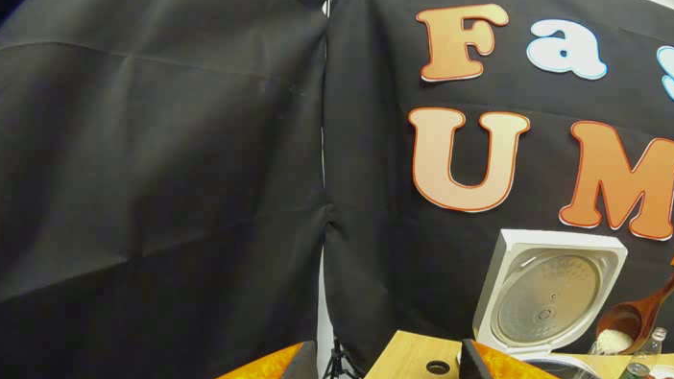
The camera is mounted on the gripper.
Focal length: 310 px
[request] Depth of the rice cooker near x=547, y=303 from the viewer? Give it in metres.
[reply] 0.311
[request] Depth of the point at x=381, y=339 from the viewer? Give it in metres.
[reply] 0.943
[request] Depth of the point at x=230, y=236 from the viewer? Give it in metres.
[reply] 0.616
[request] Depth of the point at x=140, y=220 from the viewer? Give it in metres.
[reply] 0.437
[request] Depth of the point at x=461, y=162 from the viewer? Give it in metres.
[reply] 0.701
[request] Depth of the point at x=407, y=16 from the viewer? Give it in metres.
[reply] 0.742
